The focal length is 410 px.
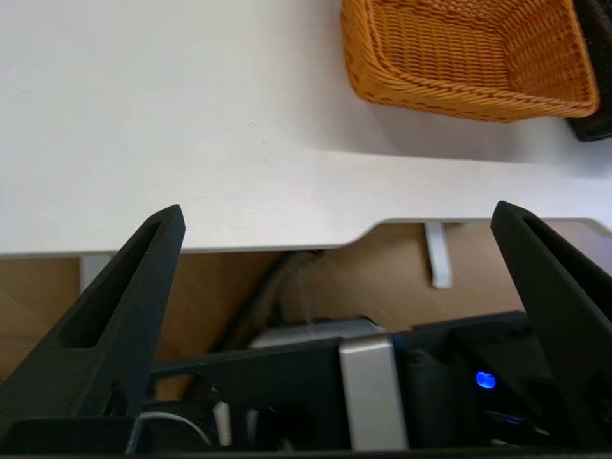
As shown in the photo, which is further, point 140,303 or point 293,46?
point 293,46

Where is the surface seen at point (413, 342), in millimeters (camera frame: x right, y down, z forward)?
(107, 112, 406)

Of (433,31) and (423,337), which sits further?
(433,31)

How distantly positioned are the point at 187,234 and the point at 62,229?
0.291 ft

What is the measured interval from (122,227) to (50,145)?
82 mm

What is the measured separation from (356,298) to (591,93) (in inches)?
30.14

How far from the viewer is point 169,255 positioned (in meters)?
0.107

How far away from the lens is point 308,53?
42.3 cm

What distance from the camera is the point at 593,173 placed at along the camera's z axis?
55.3 cm

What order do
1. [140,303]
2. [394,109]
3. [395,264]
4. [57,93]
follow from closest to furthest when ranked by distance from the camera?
[140,303]
[57,93]
[394,109]
[395,264]

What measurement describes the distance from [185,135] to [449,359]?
0.335 meters

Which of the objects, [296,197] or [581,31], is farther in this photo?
[581,31]

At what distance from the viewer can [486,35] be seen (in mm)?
519

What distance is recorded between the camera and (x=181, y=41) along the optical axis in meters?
0.374

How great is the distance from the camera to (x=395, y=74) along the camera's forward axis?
1.173 feet

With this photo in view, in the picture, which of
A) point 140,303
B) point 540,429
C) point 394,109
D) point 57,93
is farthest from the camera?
point 394,109

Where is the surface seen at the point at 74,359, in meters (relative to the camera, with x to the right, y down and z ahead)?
(-0.039, 0.022, 0.070)

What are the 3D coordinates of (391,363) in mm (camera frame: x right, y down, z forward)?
(80, 125, 380)

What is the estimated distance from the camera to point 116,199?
1.052 ft

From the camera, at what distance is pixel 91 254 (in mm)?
309

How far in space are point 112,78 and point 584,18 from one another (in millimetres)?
532

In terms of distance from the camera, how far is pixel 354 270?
112.1 cm

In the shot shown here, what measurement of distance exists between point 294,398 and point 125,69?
31.3 centimetres
